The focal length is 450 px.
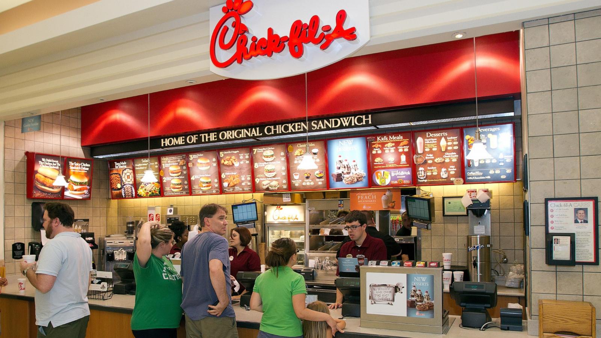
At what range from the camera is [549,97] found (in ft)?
10.0

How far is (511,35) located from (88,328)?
5.06 meters

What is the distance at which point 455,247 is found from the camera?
221 inches

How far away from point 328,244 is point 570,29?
4061 millimetres

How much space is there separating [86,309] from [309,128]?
3.23m

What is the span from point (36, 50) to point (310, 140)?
334 cm

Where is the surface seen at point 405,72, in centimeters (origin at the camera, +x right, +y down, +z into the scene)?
(117, -107, 504)

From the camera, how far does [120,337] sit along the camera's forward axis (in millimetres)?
4109

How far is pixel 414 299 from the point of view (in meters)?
3.05

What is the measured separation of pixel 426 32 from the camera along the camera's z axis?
3252mm

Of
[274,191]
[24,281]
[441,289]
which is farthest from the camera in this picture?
[274,191]

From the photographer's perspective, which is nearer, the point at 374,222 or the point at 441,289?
the point at 441,289

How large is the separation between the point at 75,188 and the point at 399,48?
19.1 feet

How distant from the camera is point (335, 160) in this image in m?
5.89

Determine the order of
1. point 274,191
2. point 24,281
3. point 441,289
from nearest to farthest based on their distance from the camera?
point 441,289 < point 24,281 < point 274,191

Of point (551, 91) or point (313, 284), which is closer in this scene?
point (551, 91)

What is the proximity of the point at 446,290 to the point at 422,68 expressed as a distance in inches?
95.9

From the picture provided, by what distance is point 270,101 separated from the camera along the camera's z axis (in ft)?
19.1

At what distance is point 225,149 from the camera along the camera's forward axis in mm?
6645

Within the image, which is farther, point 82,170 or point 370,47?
point 82,170

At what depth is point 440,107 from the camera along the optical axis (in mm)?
4988

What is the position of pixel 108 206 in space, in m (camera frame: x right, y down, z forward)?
(-3.36, 0.66, 7.96)

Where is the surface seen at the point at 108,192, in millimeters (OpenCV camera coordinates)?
(-3368, 412, 7953)
